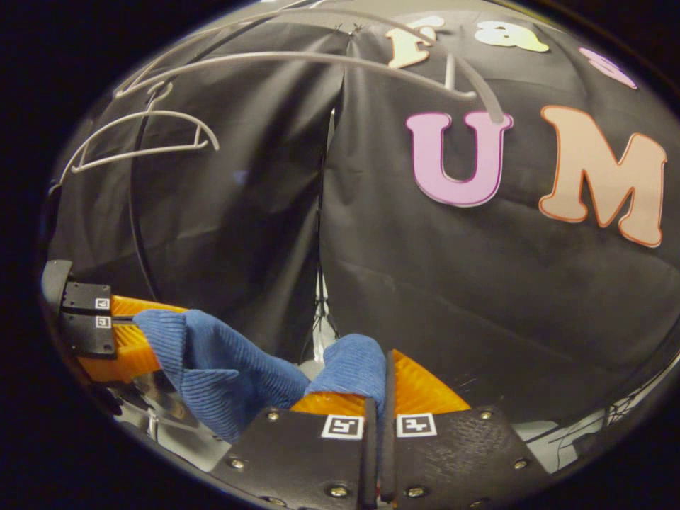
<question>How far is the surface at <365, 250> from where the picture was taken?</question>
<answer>about 736 mm</answer>
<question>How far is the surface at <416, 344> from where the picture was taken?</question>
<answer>about 649 mm</answer>
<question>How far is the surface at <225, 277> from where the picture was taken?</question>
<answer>about 698 mm</answer>
